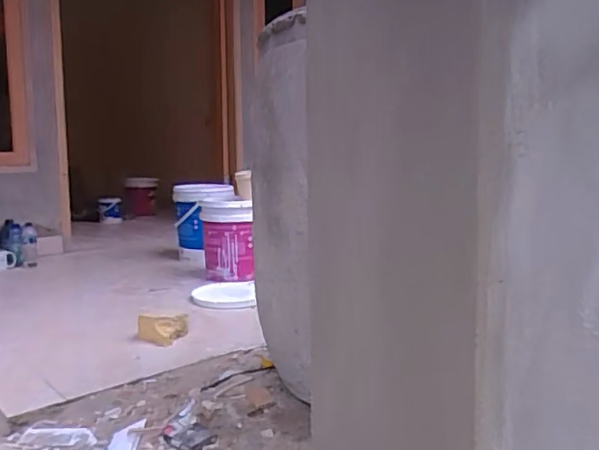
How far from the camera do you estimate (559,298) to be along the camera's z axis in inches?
9.27

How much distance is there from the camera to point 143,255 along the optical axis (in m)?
2.70

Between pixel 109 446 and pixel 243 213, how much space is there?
118.6 cm

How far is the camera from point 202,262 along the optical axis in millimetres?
2455

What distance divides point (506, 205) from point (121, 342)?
1442 millimetres

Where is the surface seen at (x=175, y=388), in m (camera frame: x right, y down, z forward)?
(-0.284, 0.373, 1.254)

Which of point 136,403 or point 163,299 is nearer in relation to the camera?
point 136,403

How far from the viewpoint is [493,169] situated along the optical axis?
0.830ft

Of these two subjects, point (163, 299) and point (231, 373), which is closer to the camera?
point (231, 373)

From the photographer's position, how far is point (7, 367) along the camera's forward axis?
4.606ft

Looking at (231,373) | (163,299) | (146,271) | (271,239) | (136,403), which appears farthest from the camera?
(146,271)

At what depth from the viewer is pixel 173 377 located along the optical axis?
1.29 m

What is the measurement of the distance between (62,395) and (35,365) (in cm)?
27.4

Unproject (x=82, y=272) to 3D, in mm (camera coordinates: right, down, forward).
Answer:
(-947, 206, 2388)

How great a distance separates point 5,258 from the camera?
2.36 metres

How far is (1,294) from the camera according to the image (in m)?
2.12

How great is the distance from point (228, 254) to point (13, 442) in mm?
1141

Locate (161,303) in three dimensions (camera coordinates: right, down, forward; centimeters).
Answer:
(-47.7, 27.0, 189.8)

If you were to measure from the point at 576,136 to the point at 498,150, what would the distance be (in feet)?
0.11

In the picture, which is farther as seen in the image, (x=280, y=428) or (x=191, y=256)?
(x=191, y=256)

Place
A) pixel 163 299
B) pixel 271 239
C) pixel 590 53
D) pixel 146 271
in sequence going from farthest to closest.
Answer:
pixel 146 271 > pixel 163 299 > pixel 271 239 > pixel 590 53

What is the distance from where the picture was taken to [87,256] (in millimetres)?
2683

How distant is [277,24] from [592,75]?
2.830 feet
